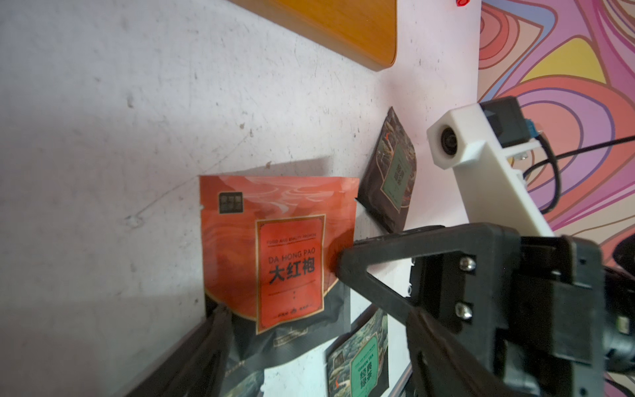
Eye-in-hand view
### Using depth, how far is the surface at (229, 250) from the surface at (448, 127)? Answer in m. Reply in plain English.
About 0.152 m, straight-line.

### How far is the surface at (378, 70) away from the surface at (343, 168)? Answer in m. Reply in plain English.
Best guess: 0.081 m.

### does the surface at (448, 127) exceed 0.07 m in distance from the camera
Return a boolean.
true

